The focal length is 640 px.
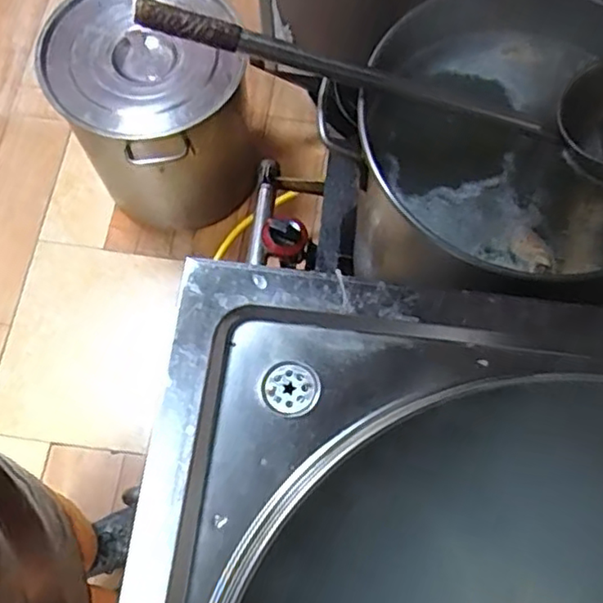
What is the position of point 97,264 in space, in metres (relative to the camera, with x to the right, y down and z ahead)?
(-0.462, -0.079, 1.503)

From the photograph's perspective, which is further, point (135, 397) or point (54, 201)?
point (54, 201)

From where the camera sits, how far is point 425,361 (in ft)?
1.66

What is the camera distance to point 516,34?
83.5 cm

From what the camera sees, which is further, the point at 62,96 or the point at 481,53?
the point at 62,96

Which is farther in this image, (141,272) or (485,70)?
(141,272)

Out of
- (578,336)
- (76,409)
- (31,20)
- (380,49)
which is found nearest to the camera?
(578,336)

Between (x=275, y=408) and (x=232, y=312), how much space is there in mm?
85

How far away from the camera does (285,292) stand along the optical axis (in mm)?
520

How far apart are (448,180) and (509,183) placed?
0.07 meters

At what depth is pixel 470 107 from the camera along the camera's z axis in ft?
2.40

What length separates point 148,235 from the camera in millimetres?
1523

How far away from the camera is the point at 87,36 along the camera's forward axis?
128.8cm

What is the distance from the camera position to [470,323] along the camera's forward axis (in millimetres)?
512

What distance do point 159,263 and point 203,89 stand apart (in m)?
0.43

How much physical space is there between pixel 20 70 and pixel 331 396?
1595 millimetres

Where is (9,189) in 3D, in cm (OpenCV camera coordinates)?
(-70.7, -26.6, 163.7)

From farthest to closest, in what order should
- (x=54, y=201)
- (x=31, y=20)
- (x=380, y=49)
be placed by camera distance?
(x=31, y=20), (x=54, y=201), (x=380, y=49)

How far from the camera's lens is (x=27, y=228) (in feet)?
5.26

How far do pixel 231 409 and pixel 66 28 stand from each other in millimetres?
1064

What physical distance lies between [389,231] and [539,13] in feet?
1.19

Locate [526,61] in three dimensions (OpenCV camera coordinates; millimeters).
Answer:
(279, -294, 803)

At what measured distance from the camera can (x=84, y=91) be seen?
1.24m
